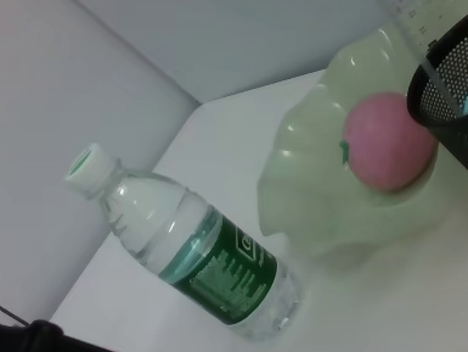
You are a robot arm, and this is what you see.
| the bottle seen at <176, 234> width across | 5.6 cm |
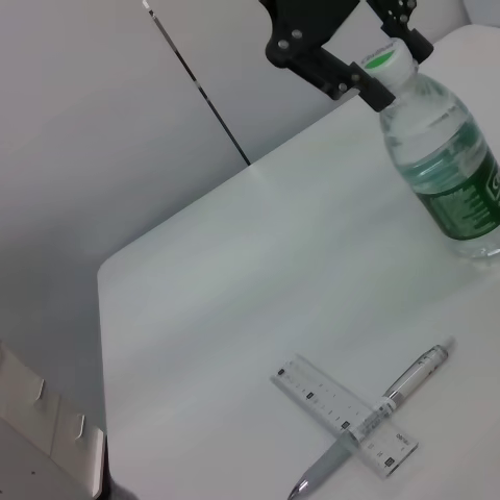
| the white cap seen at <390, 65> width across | 2.5 cm |
